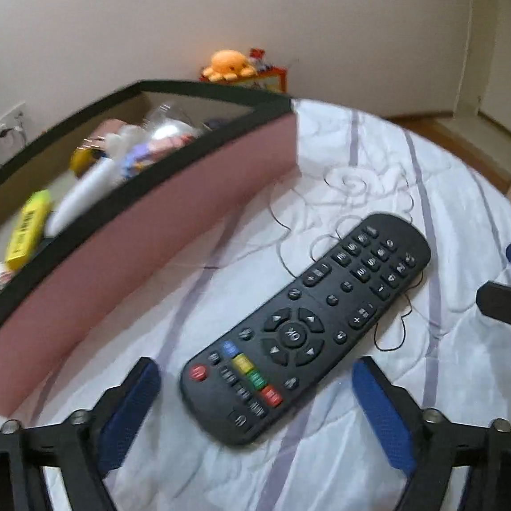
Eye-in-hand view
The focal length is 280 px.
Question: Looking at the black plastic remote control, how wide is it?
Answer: Approx. 4.0 cm.

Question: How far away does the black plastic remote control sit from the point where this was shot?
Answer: Approx. 10.5 cm.

